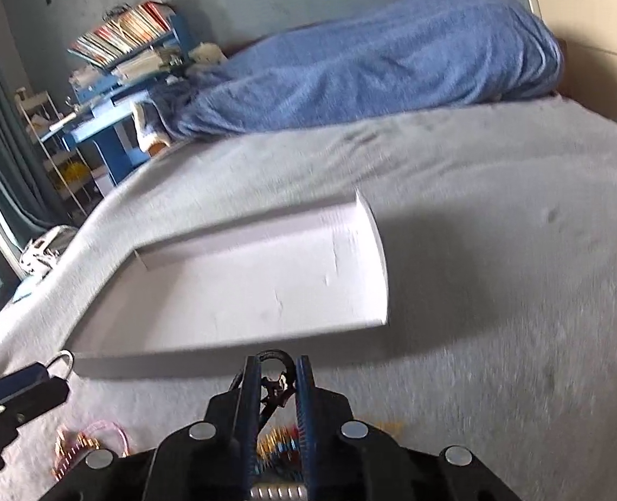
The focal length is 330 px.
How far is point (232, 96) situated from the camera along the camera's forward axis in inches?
38.10

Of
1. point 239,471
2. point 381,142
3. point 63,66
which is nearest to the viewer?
point 239,471

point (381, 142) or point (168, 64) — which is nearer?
point (381, 142)

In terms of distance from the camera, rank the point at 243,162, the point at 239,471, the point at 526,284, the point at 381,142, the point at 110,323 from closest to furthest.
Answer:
the point at 239,471
the point at 526,284
the point at 110,323
the point at 381,142
the point at 243,162

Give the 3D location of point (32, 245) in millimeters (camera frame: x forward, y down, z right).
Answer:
(1406, -78, -1531)

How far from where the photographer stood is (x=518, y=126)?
0.553 m

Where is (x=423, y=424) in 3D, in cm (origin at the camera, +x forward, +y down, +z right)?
(16.2, 9.6, 6.8)

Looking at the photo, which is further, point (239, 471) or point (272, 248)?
point (272, 248)

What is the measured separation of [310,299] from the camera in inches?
10.86

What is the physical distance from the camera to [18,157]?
4.570 feet

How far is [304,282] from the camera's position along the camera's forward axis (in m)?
0.297

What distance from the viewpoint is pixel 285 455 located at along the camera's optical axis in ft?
0.518

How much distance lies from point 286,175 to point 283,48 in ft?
2.602

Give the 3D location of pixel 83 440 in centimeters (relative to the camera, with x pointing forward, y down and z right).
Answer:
(19.1, 14.9, -17.9)

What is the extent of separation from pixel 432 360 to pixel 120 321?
31.1 centimetres

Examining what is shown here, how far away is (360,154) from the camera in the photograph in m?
0.561

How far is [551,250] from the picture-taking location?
25.0 cm

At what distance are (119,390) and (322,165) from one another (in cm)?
45.5

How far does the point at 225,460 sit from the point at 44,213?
2.208m

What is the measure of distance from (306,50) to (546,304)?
1.111 meters

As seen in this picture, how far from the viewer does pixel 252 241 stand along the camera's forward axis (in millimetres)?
376

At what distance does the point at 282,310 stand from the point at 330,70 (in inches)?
33.04

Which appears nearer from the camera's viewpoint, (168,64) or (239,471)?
(239,471)
